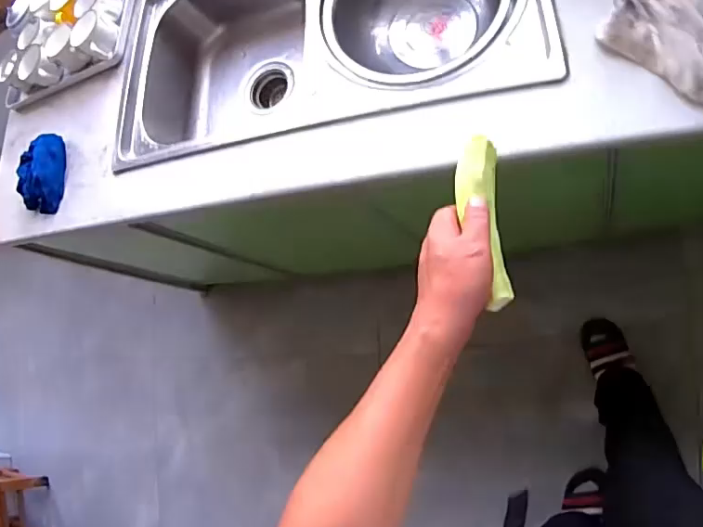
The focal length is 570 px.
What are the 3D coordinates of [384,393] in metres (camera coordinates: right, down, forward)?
(0.025, 0.100, 0.431)

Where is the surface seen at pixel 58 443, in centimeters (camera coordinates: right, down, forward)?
(-116.2, 72.9, 198.0)

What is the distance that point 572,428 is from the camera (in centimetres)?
124.9

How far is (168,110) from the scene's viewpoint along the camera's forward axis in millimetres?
1025

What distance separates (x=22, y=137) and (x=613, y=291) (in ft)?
4.57

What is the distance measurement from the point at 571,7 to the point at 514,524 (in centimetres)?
66.8

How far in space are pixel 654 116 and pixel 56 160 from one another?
988 mm

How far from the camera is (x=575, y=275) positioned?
3.870ft

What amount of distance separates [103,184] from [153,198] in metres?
0.14

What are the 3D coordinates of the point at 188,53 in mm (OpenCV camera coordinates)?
(-329, -413, 1052)

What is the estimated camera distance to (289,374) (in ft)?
5.17

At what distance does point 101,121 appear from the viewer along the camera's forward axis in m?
0.98

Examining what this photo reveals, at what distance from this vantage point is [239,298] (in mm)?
1724

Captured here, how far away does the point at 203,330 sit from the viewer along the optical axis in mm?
1762

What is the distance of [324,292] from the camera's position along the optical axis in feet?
5.31

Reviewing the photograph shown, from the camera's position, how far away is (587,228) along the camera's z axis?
3.639 ft
